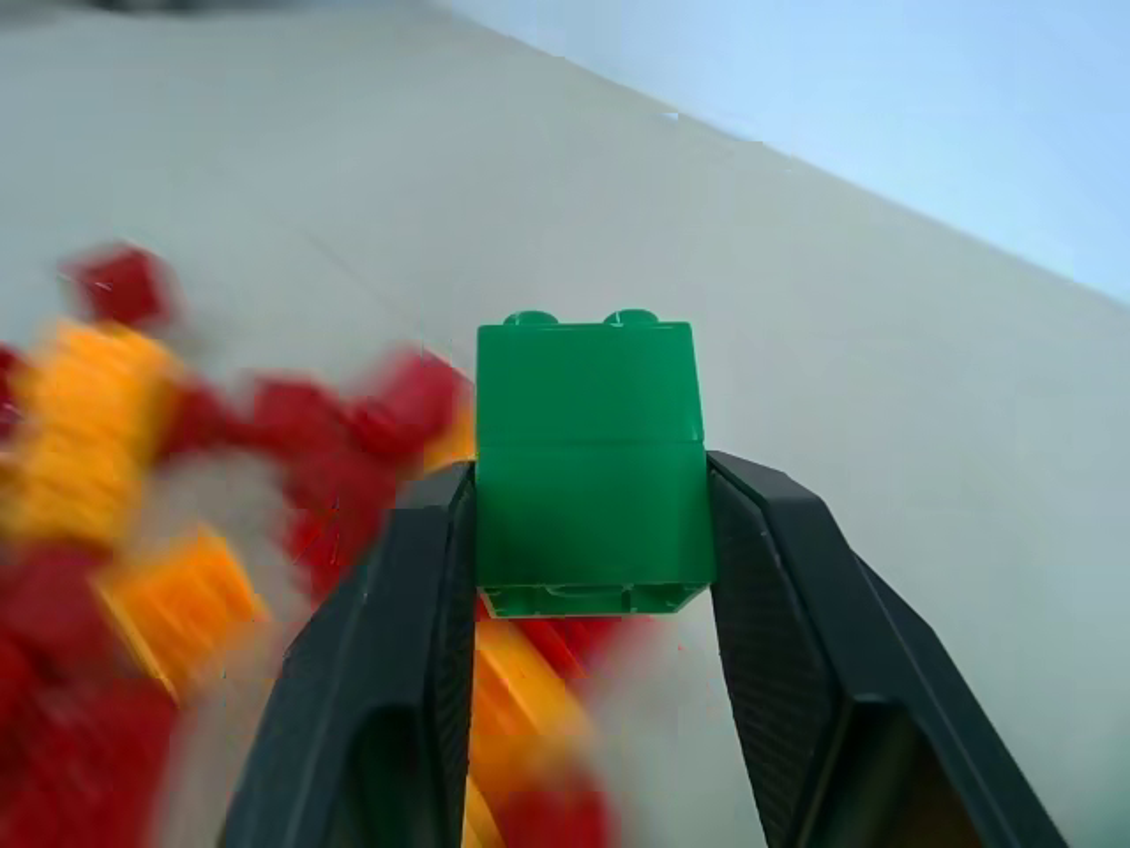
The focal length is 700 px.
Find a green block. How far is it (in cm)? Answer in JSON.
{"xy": [590, 472], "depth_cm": 9.3}
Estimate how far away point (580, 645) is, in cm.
19.4
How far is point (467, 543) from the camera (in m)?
0.081
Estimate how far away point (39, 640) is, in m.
0.181
